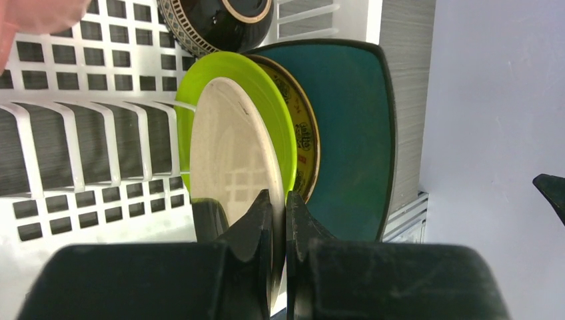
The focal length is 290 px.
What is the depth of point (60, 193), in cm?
23.5
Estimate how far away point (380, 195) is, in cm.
20.5
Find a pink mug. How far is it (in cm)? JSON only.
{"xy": [36, 17], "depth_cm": 19.0}
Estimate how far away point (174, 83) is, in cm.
27.7
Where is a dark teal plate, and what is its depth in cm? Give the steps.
Position in the image: (338, 68)
Edges: (311, 39), (383, 230)
Apparent size = √((383 - 311)² + (230 - 39)²) = 204 px
Real size ≈ 15.2 cm
Depth = focal length · real size / apparent size = 290 · 15.2 / 204 = 21.6 cm
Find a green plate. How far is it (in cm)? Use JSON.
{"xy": [224, 63], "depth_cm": 22.2}
